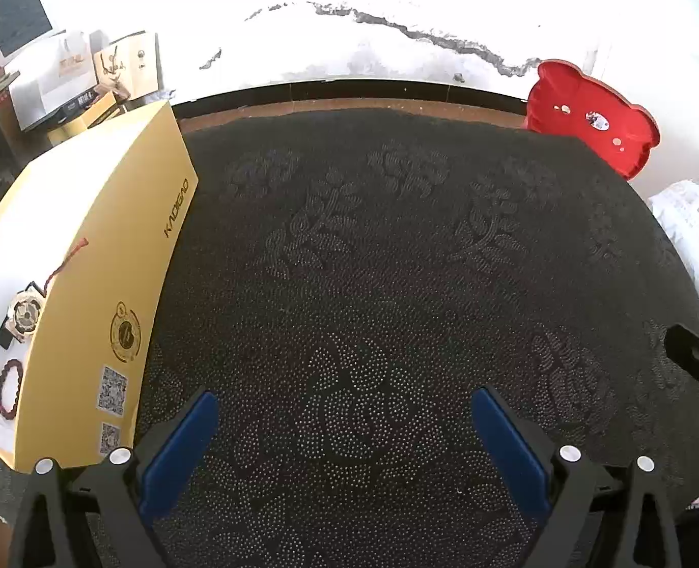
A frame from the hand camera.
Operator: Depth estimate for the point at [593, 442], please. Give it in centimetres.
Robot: 16.0
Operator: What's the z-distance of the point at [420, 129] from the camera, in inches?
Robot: 14.5
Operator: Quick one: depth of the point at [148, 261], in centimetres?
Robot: 20.8
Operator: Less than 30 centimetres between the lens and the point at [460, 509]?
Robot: Yes
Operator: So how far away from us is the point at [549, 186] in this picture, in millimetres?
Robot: 317
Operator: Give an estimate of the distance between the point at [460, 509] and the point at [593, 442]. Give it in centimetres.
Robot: 12.0
